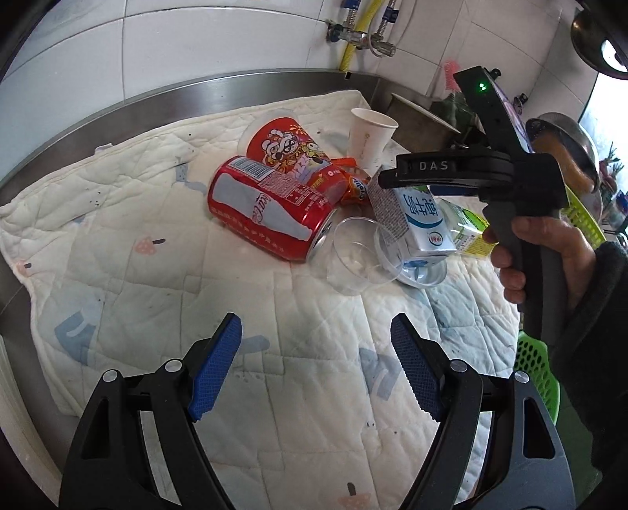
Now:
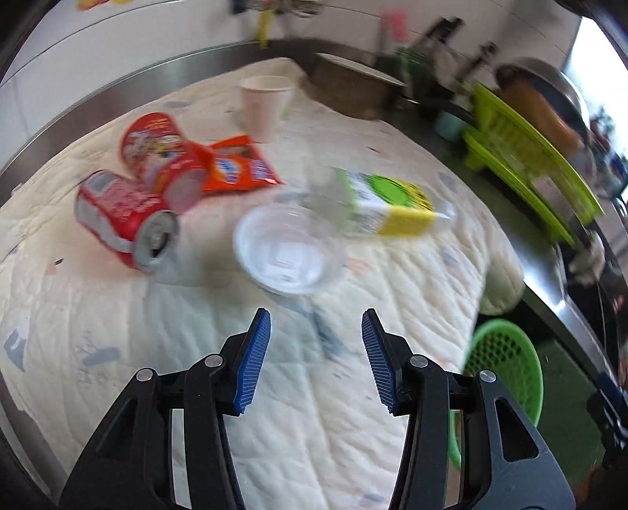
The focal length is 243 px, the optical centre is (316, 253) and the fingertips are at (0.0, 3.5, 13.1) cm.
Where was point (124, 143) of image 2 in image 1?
[263, 138]
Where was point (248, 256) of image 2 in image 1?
[389, 258]
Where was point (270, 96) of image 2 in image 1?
[379, 130]
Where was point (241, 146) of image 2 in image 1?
[353, 167]
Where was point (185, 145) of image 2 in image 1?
[327, 157]
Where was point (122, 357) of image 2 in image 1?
[271, 346]
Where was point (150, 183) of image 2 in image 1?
[304, 182]
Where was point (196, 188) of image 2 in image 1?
[339, 196]
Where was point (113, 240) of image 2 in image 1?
[289, 225]
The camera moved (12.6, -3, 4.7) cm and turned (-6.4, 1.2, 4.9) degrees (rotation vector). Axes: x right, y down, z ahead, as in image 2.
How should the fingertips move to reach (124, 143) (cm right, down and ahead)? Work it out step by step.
Same point in image 1: (263, 138)
Lens distortion: too large to triangulate
Depth ≈ 17.4 cm
Right of the camera ≈ -20.1 cm
Down from the camera ≈ -11.5 cm
Offset = (right, down, depth) - fingertips = (-20.1, -11.5, 17.4) - (0.0, 3.5, 13.1) = (-20.1, -15.0, 4.3) cm
Would closing now pinch that exact spot? no
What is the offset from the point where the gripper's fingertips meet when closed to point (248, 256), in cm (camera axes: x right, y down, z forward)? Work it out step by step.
Same point in image 1: (389, 258)
Lens distortion: small
With the camera's turn undone = (389, 258) rotated by (6.4, -1.2, -4.9) degrees = (383, 225)
Disparity in x = 383 - 248 = 135 px
Pixels from centre = 383 - 316 = 67 px
Depth = (focal length * move right - pixels from centre * move ahead) / disparity = (243 * 12.6 - 67 * 4.7) / 135 = (3061.8 - 314.9) / 135 = 2746.9 / 135 = 20.3 cm
Right of the camera = (x - centre x) * depth / focal length = (248 - 316) * 20.3 / 243 = -5.7 cm
Down from the camera = (y - centre y) * depth / focal length = (256 - 253) * 20.3 / 243 = 0.3 cm
Offset = (right, down, depth) - fingertips = (-5.7, 0.3, 20.3) - (0.0, 3.5, 13.1) = (-5.7, -3.2, 7.2) cm
Would closing now pinch that exact spot? no
